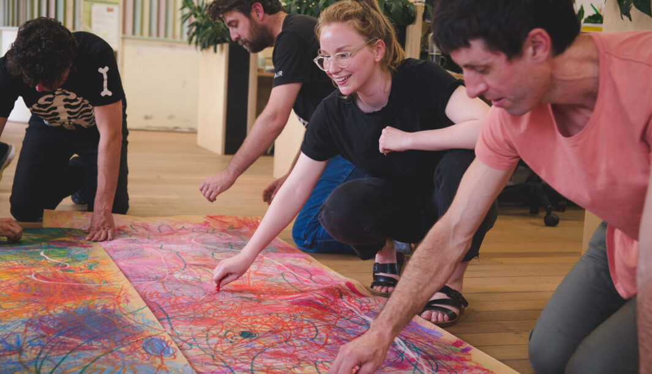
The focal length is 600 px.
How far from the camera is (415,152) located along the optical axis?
1599 millimetres

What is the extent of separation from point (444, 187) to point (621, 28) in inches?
30.8

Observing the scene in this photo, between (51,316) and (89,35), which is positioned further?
(89,35)

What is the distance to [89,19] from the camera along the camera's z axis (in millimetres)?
7582

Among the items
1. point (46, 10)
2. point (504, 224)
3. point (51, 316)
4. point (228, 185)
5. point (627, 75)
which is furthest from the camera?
point (46, 10)

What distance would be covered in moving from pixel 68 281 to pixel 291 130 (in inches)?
96.4

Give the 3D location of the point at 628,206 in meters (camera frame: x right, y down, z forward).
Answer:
(0.48, 0.03, 0.95)

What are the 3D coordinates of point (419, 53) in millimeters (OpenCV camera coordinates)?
(487, -697, 3148)

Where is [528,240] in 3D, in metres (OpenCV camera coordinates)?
(0.90, 0.24, 2.68)

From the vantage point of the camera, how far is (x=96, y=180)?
8.37 ft

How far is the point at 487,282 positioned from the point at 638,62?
123 cm

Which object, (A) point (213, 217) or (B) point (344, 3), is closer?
(B) point (344, 3)

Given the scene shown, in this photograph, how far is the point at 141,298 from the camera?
1465mm

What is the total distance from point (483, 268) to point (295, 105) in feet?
3.02

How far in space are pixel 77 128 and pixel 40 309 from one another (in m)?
1.22

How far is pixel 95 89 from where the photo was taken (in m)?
2.08

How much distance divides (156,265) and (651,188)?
1.38 meters

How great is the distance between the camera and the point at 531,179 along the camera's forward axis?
12.3 feet

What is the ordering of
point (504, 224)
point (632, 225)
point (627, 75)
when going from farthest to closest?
point (504, 224) > point (632, 225) > point (627, 75)

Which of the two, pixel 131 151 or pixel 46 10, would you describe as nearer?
pixel 131 151

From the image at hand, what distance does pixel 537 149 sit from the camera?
997mm

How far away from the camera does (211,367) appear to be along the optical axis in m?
1.14

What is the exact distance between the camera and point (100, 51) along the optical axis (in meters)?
2.11
